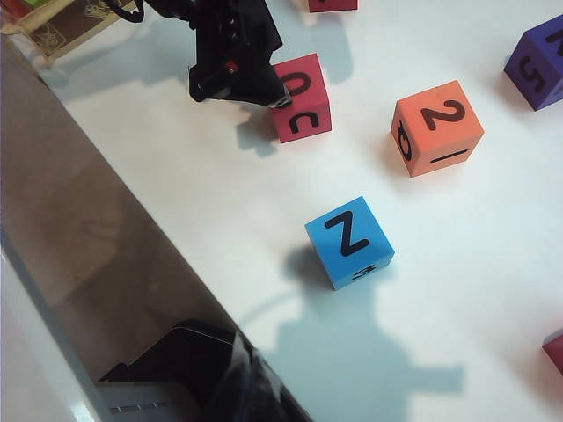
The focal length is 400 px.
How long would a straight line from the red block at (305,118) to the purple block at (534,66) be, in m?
about 0.19 m
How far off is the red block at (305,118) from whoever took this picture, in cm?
about 35 cm
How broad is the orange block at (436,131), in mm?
about 65 mm
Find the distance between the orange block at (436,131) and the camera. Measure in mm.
about 311 mm
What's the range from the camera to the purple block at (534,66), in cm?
about 33 cm
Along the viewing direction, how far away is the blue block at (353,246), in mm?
about 294 mm
